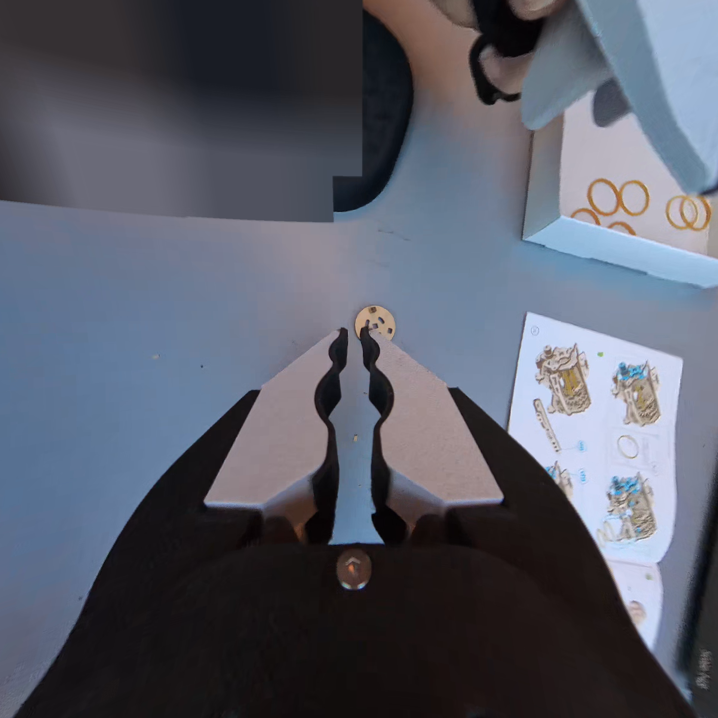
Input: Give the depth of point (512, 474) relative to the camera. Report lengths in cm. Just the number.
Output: 7.0
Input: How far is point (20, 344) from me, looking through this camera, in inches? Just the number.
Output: 6.1
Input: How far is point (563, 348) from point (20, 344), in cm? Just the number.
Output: 32.8
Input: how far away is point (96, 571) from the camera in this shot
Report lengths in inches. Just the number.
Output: 6.2
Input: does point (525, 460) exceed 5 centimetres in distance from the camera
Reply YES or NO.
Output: YES
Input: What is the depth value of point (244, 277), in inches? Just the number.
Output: 7.0
